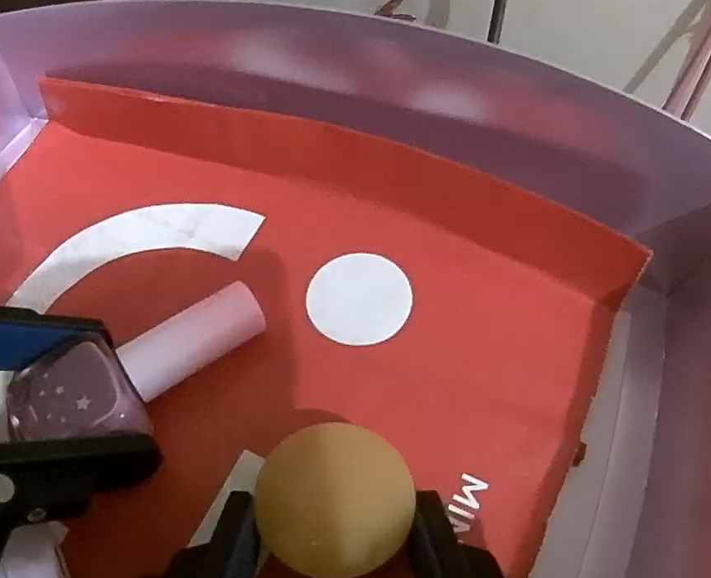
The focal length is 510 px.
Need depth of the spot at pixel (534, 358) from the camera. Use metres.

It's roughly 0.144m from the lens.

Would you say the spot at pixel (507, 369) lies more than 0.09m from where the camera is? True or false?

True.

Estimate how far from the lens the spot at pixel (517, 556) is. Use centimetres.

The spot at pixel (517, 556) sits about 11.4cm away.

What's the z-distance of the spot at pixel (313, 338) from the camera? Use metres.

Depth: 0.150m.

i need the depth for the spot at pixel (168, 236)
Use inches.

6.7in from the camera.

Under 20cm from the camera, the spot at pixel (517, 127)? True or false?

True.

